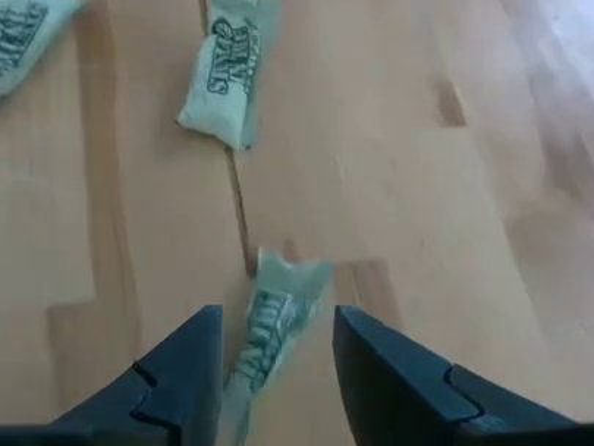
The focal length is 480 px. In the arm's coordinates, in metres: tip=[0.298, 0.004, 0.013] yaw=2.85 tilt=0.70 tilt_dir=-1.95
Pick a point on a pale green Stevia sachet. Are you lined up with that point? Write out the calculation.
Pale green Stevia sachet: pixel (291, 282)
Spot straight below the gripper: (279, 344)
Error right in the picture ≈ 0.004 m
Error up in the picture ≈ 0.018 m
Picture right, in the arm's axes = (cos(yaw), sin(yaw)) = (cos(2.85), sin(2.85)) = (-0.958, 0.287)
Picture up, in the arm's axes = (-sin(yaw), cos(yaw)) = (-0.287, -0.958)
Move = error right · picture right + error up · picture up = 0.004 · (-0.958, 0.287) + 0.018 · (-0.287, -0.958) = (-0.009, -0.016) m
Target = tip + move = (0.298, 0.004) + (-0.009, -0.016) = (0.289, -0.012) m
Distance to move = √((-0.009)² + (-0.016)²) = 0.018 m
Lined up (within 0.02 m)? 0.018 < 0.02, so yes
